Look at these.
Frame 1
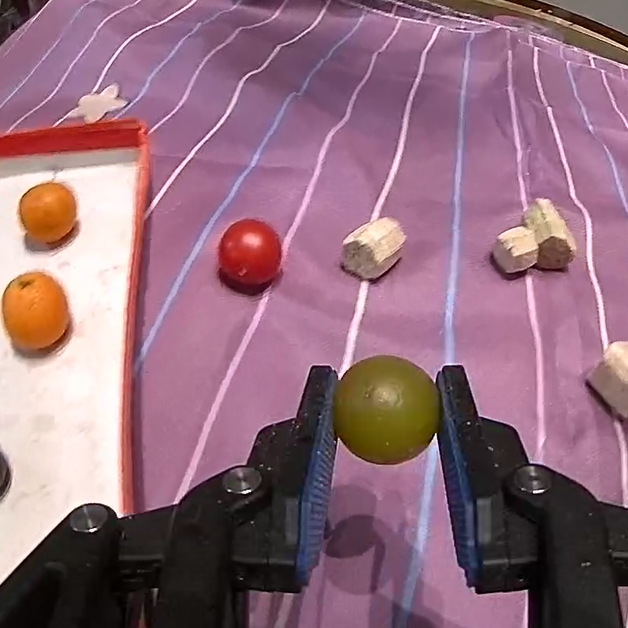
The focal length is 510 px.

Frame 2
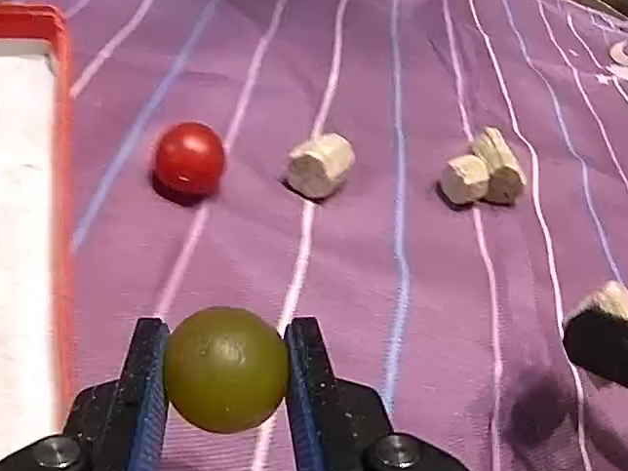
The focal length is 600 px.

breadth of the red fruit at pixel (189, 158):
2.9 centimeters
